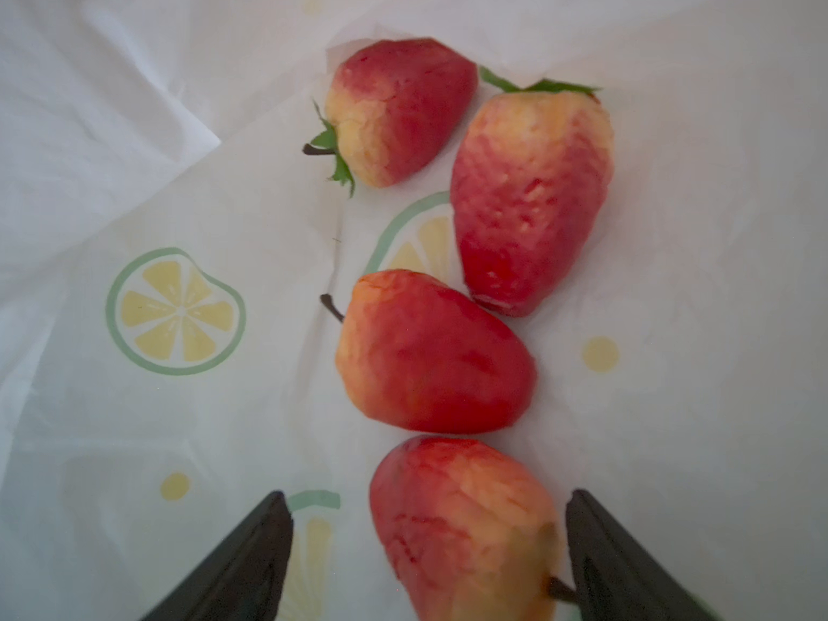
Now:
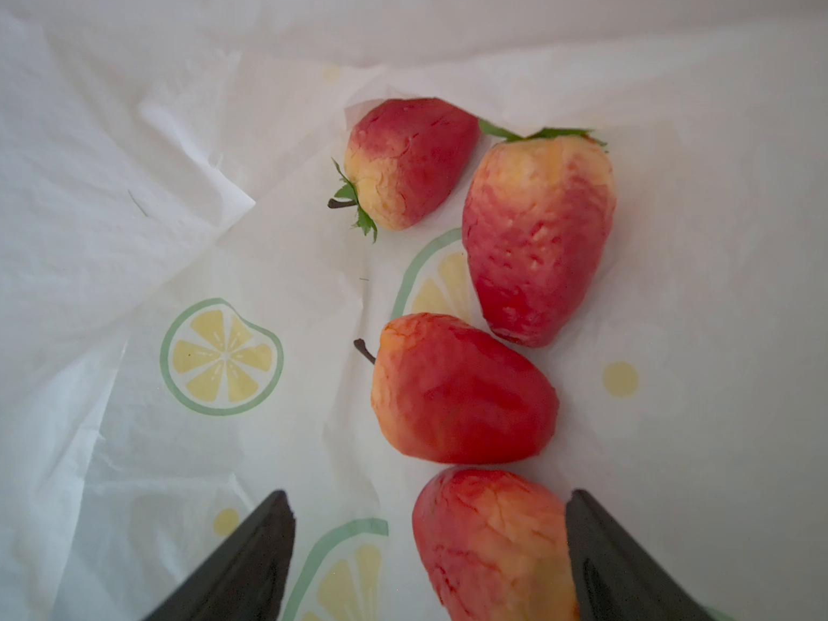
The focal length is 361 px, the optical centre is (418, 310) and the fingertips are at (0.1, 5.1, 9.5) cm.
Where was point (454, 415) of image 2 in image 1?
[428, 378]
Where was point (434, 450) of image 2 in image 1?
[403, 414]
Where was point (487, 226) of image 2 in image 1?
[479, 180]
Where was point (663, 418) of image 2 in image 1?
[640, 391]
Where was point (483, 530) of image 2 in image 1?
[455, 496]
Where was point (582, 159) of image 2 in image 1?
[586, 117]
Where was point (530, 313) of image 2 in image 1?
[514, 279]
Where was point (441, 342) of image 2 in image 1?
[420, 298]
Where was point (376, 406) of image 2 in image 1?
[342, 364]
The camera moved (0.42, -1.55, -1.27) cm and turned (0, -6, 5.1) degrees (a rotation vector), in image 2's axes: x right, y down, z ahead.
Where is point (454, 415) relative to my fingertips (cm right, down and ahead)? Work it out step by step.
In image 1: (428, 378)
Lens distortion: small
Without the rotation = (428, 378) rotated by (0, 6, -5.1) degrees = (472, 376)
Shift in y = 376 - 415 = -39 px
Pixels from centre = 376 - 310 = 66 px
Depth = (focal length * move down - pixels from centre * move ahead) / shift = (361 * (-1.55) - 66 * (-1.27)) / (-39) = (-559.55 - (-83.82)) / (-39) = -475.73 / (-39) = 12.2 cm
Right of the camera ≈ 1.2 cm
Down from the camera ≈ 3.3 cm
Offset = (right, down, depth) - fingertips = (1.2, 3.3, 12.2) - (0.1, 5.1, 9.5) = (1.1, -1.8, 2.7) cm
Between the fingers? no
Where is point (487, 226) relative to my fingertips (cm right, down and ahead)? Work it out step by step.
In image 1: (479, 180)
Lens distortion: small
Without the rotation = (479, 180) rotated by (0, 6, -5.1) degrees = (506, 170)
Shift in y = 170 - 226 = -56 px
Pixels from centre = 170 - 310 = -140 px
Depth = (focal length * move down - pixels from centre * move ahead) / shift = (361 * (-1.55) - (-140) * (-1.27)) / (-56) = (-559.55 - 177.8) / (-56) = -737.35 / (-56) = 13.2 cm
Right of the camera ≈ 2.5 cm
Down from the camera ≈ -2.9 cm
Offset = (right, down, depth) - fingertips = (2.5, -2.9, 13.2) - (0.1, 5.1, 9.5) = (2.4, -8.0, 3.7) cm
Between the fingers? no
